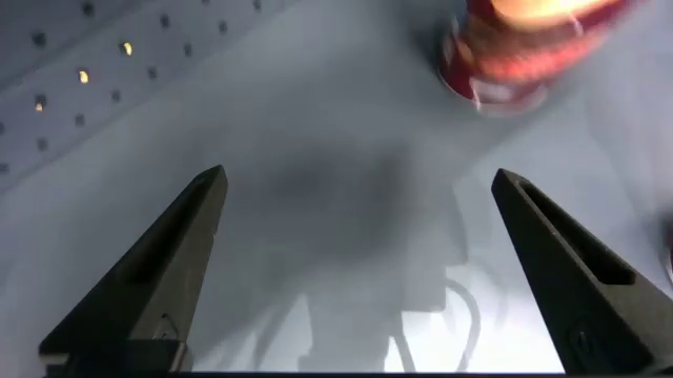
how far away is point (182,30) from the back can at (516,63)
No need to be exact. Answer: ~18 centimetres
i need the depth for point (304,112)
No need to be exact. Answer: ~21 centimetres
